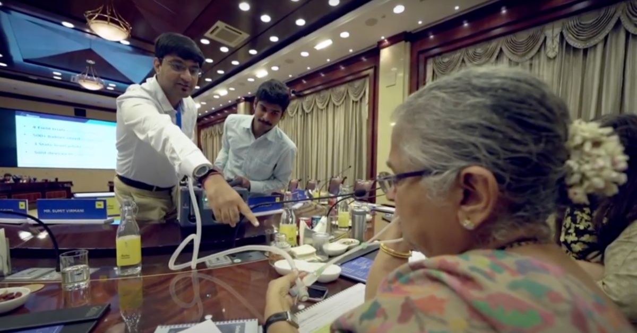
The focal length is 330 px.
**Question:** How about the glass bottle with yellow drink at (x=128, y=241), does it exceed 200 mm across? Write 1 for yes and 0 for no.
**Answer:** 0

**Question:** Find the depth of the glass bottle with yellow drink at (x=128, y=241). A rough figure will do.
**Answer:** 974 mm

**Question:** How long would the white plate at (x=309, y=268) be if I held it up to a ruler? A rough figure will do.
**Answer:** 194 mm

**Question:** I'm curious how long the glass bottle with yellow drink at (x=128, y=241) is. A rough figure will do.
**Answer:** 218 mm

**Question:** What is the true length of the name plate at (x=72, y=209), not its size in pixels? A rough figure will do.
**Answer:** 287 mm

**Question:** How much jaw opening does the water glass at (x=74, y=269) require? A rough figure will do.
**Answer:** 77 mm

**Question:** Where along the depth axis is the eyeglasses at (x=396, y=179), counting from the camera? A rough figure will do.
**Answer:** 642 mm

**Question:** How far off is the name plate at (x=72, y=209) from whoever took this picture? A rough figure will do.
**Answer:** 1386 mm

